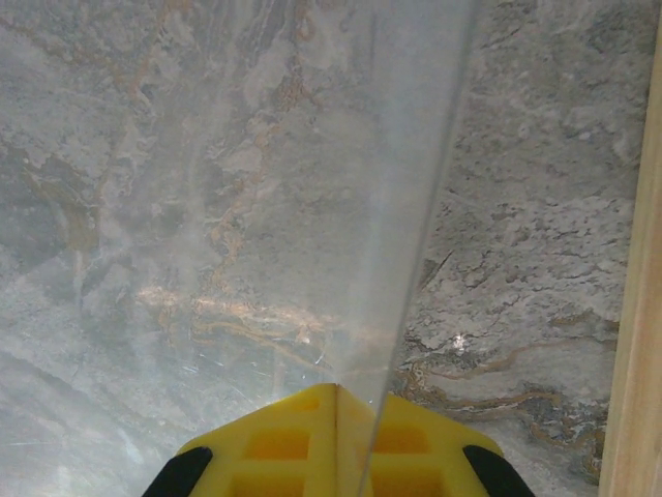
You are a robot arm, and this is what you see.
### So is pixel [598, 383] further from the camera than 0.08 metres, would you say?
Yes.

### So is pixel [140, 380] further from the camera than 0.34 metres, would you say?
No.

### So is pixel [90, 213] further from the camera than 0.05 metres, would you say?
Yes.

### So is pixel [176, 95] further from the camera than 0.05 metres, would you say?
Yes.

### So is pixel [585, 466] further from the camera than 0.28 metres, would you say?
No.

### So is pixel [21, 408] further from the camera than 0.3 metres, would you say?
No.

